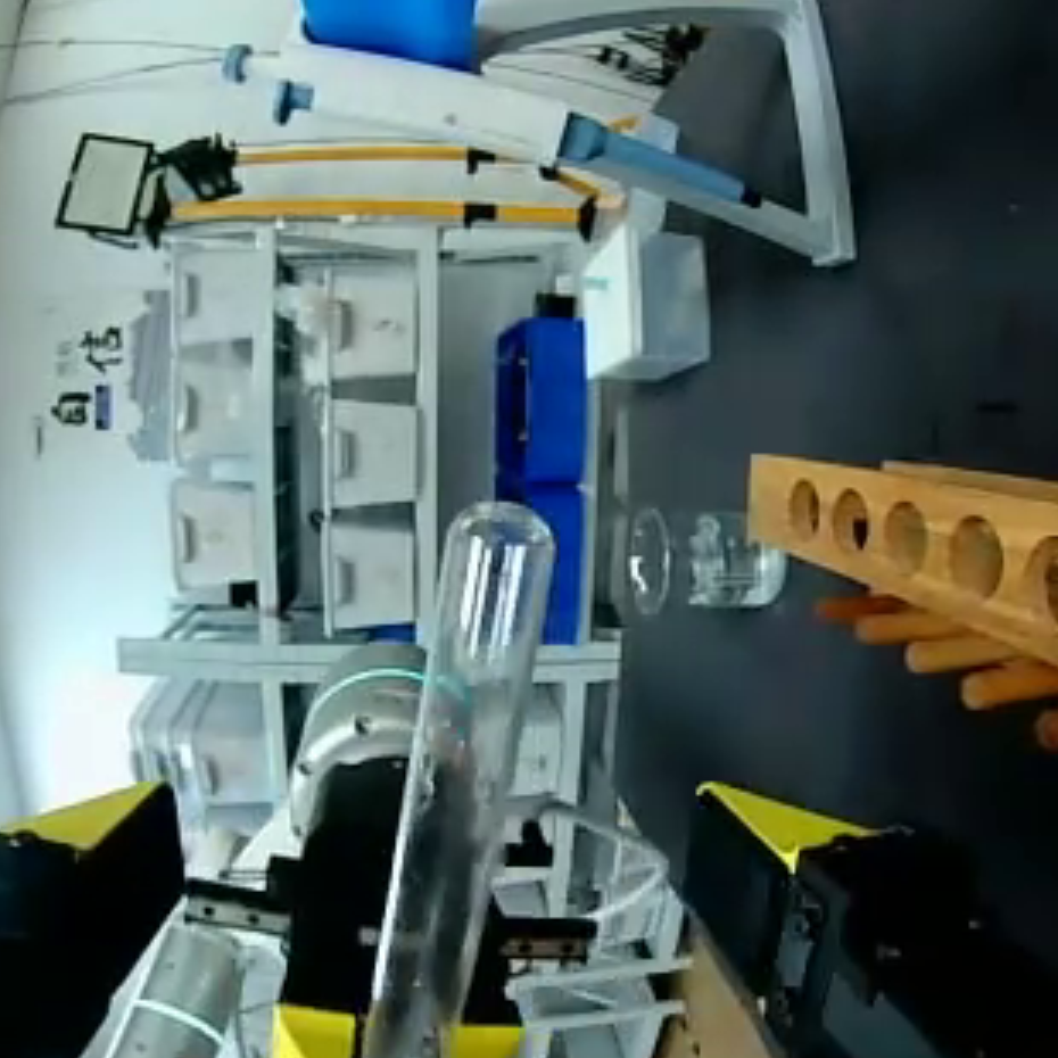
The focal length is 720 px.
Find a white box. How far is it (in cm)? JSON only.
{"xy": [373, 441], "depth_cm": 174.6}
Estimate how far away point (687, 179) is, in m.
0.258
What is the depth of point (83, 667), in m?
2.435
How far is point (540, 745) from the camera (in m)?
1.964
